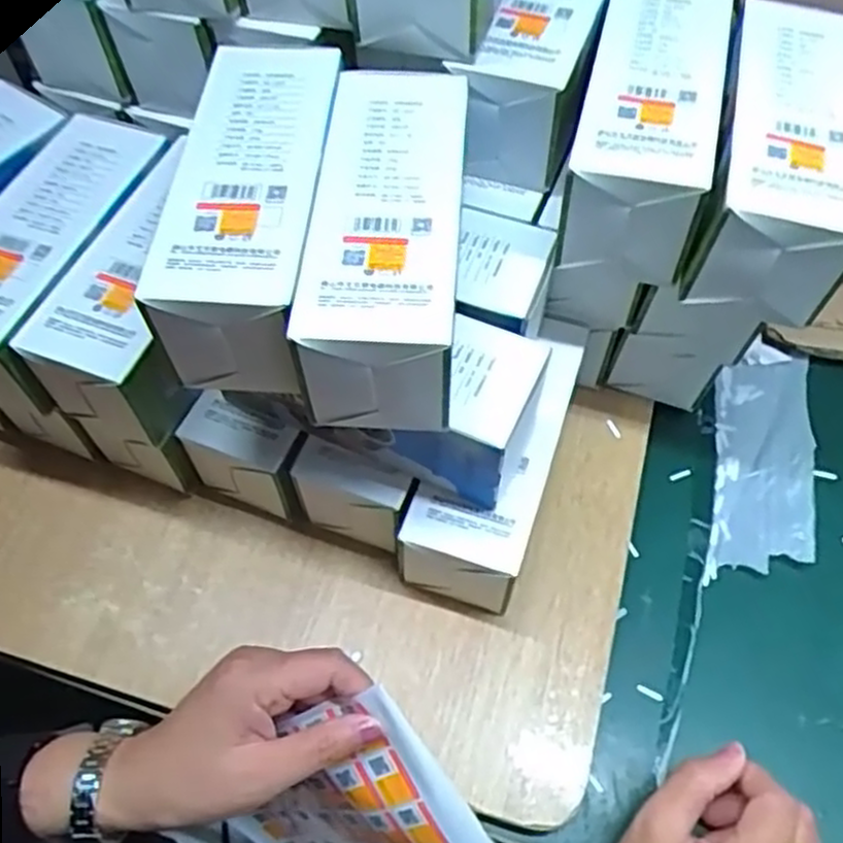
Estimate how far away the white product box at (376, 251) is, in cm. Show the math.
Opposite edges: (387, 71), (364, 426)
Actual size ~ 17.6 cm
Size in pixels = sqrt((387 - 364)**2 + (426 - 71)**2) = 356 px
Focal length ~ 770 px
Distance = focal length * actual size / size in pixels = 770 * 17.6 / 356 = 38.1 cm
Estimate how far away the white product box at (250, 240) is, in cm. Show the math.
Opposite edges: (254, 48), (211, 389)
Actual size ~ 17.4 cm
Size in pixels = sqrt((254 - 211)**2 + (389 - 48)**2) = 344 px
Distance = focal length * actual size / size in pixels = 770 * 17.4 / 344 = 38.9 cm
